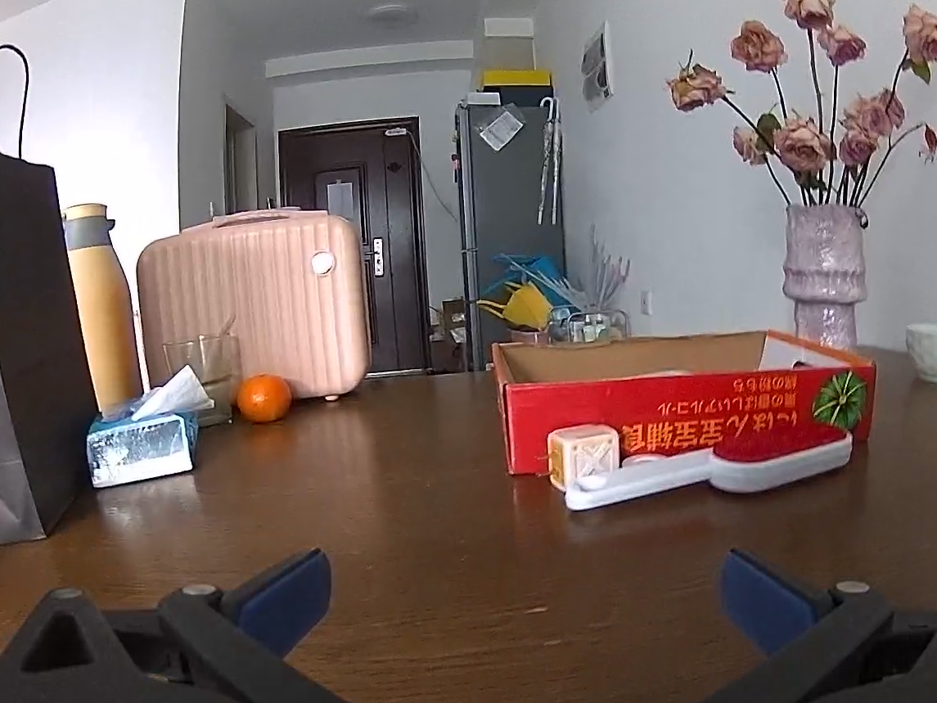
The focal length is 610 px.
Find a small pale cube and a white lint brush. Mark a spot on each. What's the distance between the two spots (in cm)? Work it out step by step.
Small pale cube: at (585, 459), depth ≈ 41.8 cm
White lint brush: at (712, 470), depth ≈ 40.3 cm
Offset in the image plane ≈ 8.6 cm
Depth offset = 41.8 − 40.3 = 1.5 cm
Distance = √(offset in the image plane² + depth offset²) = √(8.6² + 1.5²) = 8.7 cm
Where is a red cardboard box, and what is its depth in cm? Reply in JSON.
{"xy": [687, 408], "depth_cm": 45.7}
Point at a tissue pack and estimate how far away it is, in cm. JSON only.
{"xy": [143, 445], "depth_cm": 46.6}
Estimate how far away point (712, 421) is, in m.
0.46
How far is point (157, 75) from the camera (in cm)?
226.2
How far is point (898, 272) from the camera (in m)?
0.91
